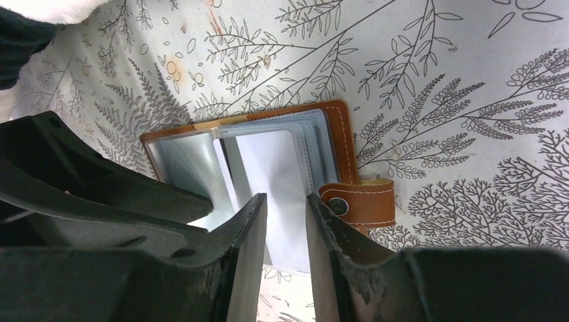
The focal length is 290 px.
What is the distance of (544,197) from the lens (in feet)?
0.362

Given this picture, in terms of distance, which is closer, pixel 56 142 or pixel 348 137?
pixel 348 137

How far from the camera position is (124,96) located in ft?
0.734

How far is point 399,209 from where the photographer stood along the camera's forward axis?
142mm

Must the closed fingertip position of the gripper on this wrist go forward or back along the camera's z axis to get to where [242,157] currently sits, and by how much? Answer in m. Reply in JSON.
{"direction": "forward", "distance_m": 0.019}

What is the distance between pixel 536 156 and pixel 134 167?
26.9cm

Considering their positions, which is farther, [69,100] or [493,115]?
[69,100]

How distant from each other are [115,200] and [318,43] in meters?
0.160

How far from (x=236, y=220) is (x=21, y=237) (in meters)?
0.112

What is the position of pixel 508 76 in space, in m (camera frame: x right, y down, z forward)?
(0.080, -0.032, 0.103)

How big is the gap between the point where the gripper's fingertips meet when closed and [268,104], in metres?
0.053

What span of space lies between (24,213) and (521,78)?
20.9cm

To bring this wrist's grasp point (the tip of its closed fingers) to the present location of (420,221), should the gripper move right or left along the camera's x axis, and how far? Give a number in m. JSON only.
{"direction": "right", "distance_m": 0.065}

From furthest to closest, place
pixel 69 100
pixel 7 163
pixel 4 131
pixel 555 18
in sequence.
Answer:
pixel 69 100, pixel 4 131, pixel 7 163, pixel 555 18

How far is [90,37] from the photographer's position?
0.719 ft

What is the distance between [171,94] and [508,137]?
0.189m

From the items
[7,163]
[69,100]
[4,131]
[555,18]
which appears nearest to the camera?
[555,18]

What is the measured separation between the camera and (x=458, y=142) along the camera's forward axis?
0.390 feet

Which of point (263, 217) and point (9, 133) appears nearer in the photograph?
point (263, 217)

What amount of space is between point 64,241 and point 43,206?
26mm

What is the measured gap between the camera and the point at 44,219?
136 mm

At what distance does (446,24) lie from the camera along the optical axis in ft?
0.352

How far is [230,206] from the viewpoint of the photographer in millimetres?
194

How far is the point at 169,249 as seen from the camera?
0.163 meters

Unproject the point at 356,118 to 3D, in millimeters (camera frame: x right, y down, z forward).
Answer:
(33, -22, 137)

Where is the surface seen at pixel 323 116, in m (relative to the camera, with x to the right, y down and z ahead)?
(0.018, -0.023, 0.140)

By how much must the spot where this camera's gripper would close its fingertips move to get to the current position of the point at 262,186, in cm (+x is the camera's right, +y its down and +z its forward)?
(-1.3, -0.5, 2.0)
